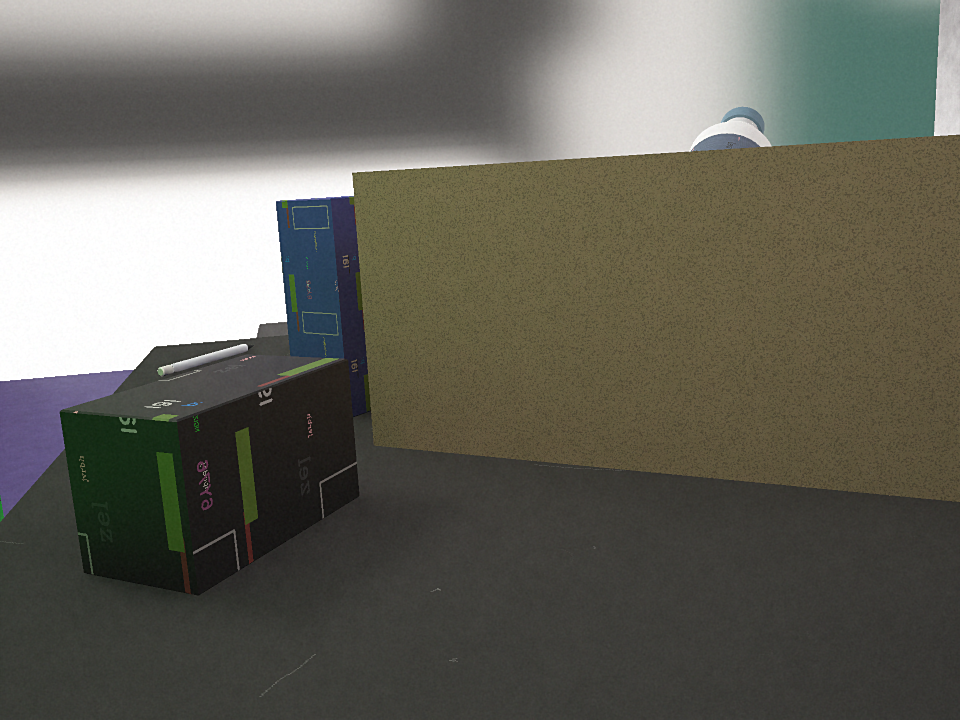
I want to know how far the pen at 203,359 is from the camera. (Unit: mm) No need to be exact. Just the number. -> 862
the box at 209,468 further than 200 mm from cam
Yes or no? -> yes
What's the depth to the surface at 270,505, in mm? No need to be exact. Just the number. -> 405
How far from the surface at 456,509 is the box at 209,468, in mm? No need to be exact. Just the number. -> 131
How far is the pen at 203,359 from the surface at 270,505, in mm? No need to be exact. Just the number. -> 492
